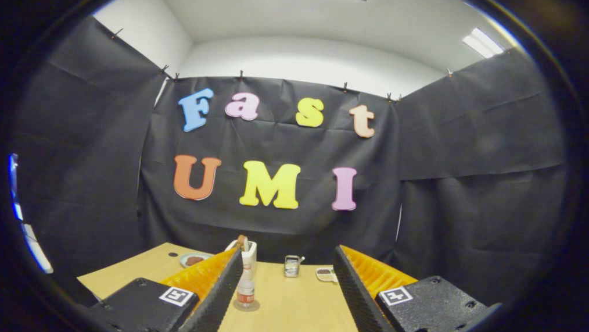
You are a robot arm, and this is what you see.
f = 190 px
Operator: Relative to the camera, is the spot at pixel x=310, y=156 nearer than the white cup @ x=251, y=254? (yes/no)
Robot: No.
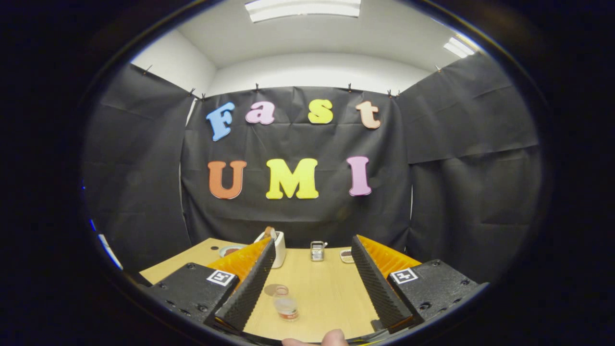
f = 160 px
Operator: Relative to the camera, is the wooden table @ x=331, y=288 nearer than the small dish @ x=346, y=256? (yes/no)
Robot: Yes.
